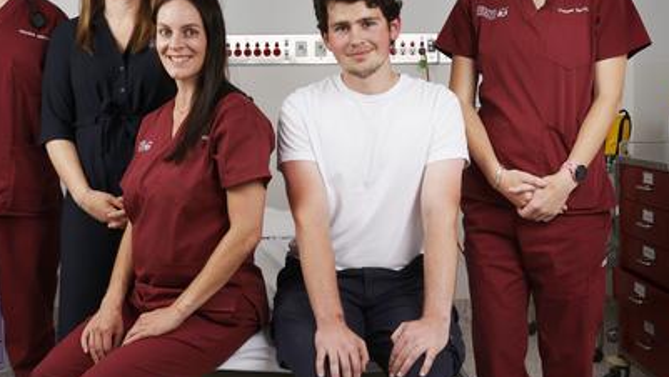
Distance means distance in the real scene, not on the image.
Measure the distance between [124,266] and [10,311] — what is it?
1.70 feet

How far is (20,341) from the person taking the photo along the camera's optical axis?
2.07 m

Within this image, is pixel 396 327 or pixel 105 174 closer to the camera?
pixel 396 327

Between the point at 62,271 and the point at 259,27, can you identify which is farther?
the point at 259,27

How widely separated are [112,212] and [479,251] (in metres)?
0.79

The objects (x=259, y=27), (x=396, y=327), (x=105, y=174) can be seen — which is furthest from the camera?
(x=259, y=27)

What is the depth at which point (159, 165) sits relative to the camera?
5.23 ft

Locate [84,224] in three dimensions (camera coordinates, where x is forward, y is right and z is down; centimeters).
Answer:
(185, -56, 8)

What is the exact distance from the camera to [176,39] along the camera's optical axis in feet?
5.28

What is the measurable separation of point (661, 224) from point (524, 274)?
864 millimetres

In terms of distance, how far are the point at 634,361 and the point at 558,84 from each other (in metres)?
1.32

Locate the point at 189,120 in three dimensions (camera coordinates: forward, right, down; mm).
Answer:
(1585, -279, -130)

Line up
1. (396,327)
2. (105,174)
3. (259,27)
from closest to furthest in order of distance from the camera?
1. (396,327)
2. (105,174)
3. (259,27)

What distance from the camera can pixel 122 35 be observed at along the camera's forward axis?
1.88 metres

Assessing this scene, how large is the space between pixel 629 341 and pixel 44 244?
1.83m

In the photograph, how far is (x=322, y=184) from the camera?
5.21ft

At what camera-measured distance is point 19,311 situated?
2.05m

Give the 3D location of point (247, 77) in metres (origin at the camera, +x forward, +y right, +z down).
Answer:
(3.88, -0.41, -0.52)

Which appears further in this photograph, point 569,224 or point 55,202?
point 55,202

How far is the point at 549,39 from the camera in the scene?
1.73m

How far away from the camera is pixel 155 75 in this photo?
184 centimetres

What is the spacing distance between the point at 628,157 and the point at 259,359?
5.31 ft

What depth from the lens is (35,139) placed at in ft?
6.65
